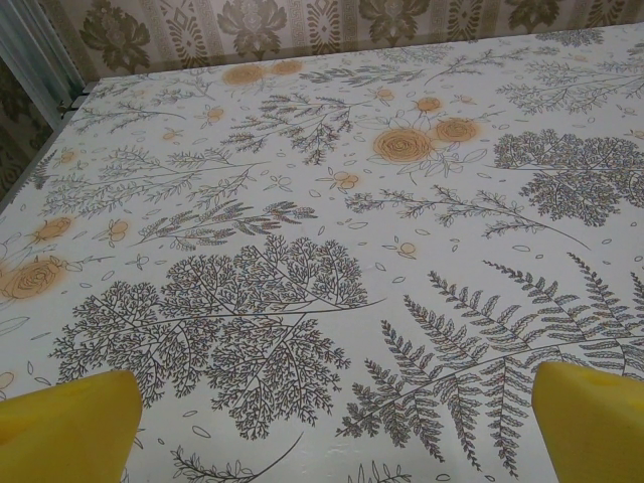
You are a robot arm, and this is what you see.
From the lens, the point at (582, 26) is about 390 millimeters away.
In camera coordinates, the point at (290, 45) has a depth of 402 millimeters.
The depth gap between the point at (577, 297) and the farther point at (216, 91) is 165 millimeters.
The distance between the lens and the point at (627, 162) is 241 millimeters.
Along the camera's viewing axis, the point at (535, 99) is 295 millimeters out.
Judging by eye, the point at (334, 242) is 220 millimeters from the camera.
